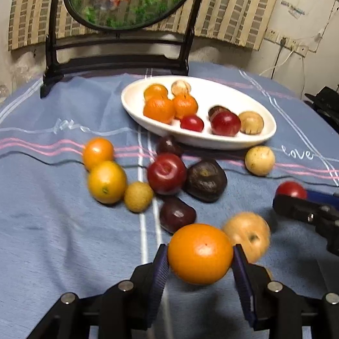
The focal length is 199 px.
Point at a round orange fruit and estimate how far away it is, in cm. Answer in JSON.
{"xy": [200, 253], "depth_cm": 10.3}
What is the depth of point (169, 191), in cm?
18.1
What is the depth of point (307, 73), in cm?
103.4
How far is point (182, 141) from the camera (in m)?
0.229
